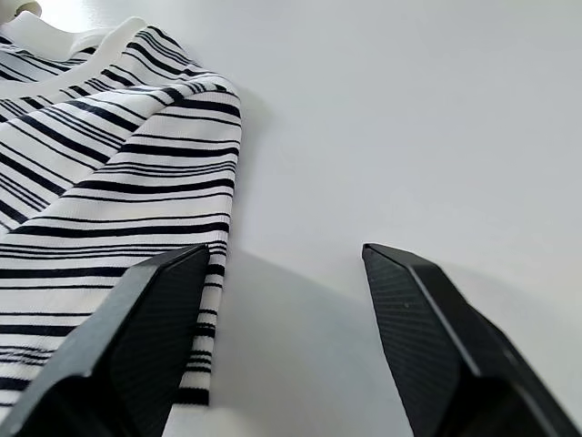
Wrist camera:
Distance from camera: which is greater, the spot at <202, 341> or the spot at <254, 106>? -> spot at <254, 106>
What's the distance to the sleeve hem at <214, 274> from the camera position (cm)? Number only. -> 9.9
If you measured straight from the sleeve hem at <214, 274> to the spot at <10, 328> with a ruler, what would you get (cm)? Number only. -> 6.5
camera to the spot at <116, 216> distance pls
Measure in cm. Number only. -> 10.8
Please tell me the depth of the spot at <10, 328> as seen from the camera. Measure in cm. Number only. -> 8.7
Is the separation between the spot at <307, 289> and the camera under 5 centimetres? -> No
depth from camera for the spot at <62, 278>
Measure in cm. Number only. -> 9.6
